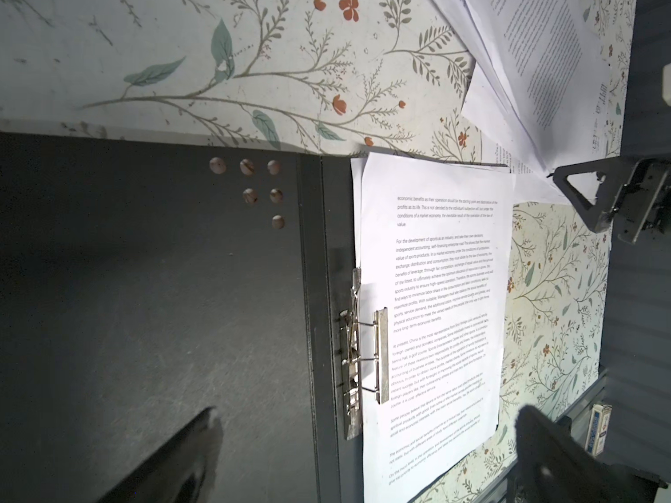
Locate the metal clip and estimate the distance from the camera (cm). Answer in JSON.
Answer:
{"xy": [383, 356], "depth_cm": 21.5}

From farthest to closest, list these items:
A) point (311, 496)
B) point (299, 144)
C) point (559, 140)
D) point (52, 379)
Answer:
point (559, 140)
point (311, 496)
point (299, 144)
point (52, 379)

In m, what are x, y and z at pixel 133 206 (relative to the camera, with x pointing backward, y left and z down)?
(-0.152, 0.093, -0.020)

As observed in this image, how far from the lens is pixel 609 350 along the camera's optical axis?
0.586 meters

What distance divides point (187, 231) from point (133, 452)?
107 mm

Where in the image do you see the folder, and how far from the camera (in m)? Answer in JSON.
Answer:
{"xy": [126, 286], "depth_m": 0.154}

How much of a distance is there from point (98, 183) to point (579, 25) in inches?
21.33

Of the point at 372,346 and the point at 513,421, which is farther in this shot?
the point at 513,421

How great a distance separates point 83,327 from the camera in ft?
0.485

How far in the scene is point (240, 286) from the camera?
0.588ft

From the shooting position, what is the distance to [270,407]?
0.645ft

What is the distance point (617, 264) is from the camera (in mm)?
558

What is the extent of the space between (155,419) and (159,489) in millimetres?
112

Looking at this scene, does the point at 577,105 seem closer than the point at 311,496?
No

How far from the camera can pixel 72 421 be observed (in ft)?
0.492

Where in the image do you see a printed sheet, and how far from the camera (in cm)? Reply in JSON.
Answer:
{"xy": [440, 308], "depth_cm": 27.3}

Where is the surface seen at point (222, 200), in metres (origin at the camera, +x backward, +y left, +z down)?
(-0.170, 0.059, -0.026)

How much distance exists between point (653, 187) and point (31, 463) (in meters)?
0.422

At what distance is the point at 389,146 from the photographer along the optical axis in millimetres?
229

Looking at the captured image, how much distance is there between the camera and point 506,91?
0.294 metres
